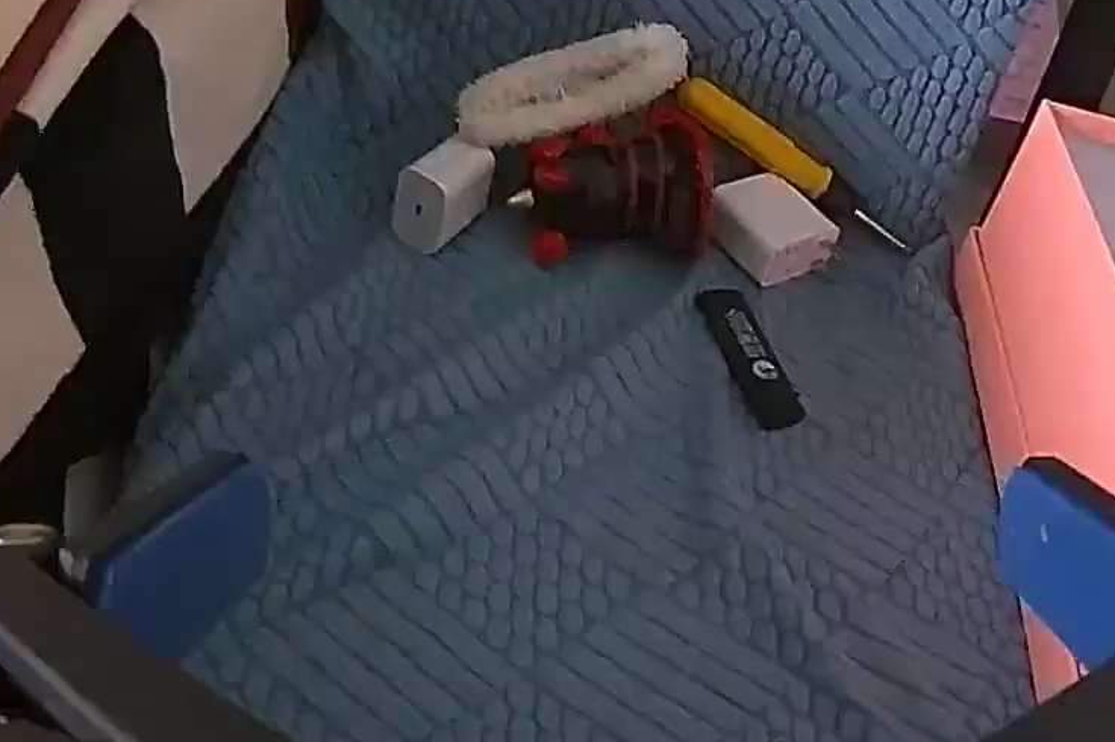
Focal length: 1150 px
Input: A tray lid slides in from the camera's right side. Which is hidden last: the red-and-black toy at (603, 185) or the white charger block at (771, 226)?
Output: The red-and-black toy.
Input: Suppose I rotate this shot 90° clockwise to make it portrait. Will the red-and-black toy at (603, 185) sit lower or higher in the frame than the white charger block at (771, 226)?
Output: Higher.
